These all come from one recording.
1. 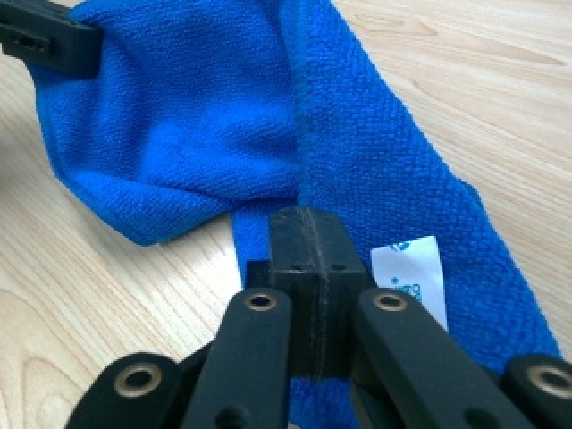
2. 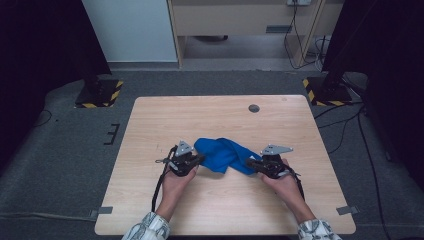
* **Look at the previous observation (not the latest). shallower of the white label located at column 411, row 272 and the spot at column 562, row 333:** white label located at column 411, row 272
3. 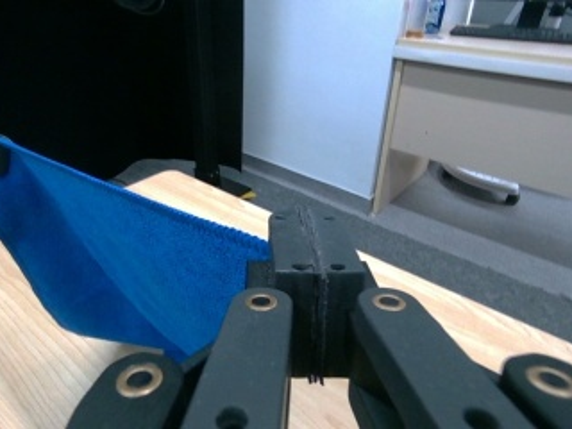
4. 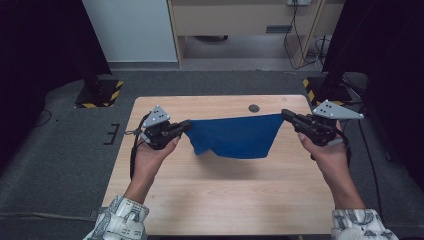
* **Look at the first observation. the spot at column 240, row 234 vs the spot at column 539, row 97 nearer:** spot at column 240, row 234
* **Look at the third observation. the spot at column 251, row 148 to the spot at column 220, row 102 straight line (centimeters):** 43
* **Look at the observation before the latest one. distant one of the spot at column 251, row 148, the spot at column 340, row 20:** spot at column 251, row 148
